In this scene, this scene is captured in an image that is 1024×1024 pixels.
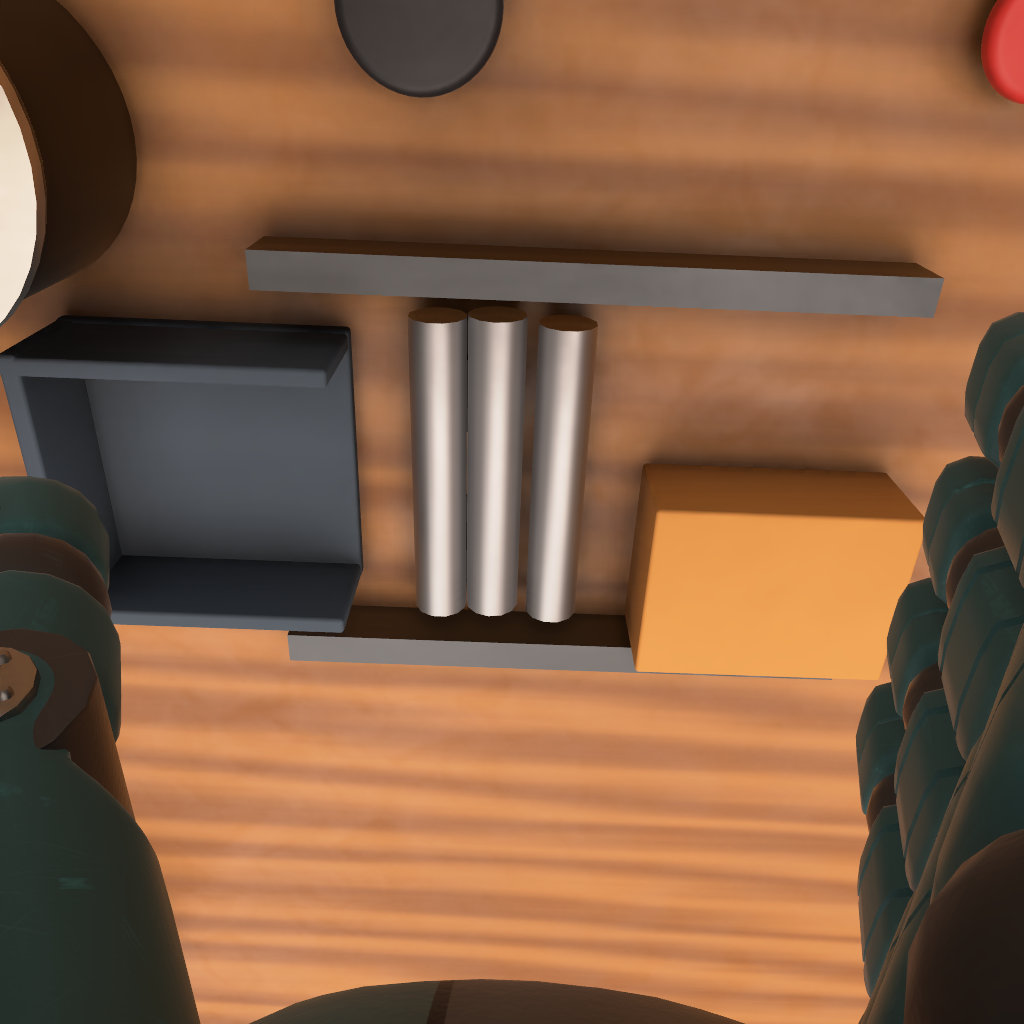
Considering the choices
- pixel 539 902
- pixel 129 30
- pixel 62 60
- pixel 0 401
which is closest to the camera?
pixel 62 60

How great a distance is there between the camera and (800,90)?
1.100 ft

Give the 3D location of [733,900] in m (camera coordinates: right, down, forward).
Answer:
(0.148, 0.260, 0.568)

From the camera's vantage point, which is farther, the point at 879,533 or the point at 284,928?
the point at 284,928

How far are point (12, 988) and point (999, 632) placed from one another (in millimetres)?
121

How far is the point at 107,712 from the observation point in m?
0.128

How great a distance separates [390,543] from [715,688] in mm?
202

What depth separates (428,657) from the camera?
43.4 centimetres

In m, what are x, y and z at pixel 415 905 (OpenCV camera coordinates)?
(-0.065, 0.266, 0.573)

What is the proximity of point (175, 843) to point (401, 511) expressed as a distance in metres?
0.293

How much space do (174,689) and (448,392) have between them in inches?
9.95

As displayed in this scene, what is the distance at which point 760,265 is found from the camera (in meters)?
0.348

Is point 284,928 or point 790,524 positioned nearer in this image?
point 790,524

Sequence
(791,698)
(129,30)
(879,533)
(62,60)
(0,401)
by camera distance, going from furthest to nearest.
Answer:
(791,698), (0,401), (879,533), (129,30), (62,60)

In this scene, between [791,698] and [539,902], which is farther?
[539,902]

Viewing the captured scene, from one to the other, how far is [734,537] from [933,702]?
9.20 inches

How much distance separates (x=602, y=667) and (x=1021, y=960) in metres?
0.396

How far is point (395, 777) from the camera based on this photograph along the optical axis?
51.6cm

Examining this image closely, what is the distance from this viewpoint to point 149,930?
89 mm

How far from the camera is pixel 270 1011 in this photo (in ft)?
2.076

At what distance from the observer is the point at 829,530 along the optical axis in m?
0.373

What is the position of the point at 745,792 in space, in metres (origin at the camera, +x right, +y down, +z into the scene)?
(0.143, 0.172, 0.520)

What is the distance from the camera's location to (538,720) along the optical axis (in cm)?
49.3
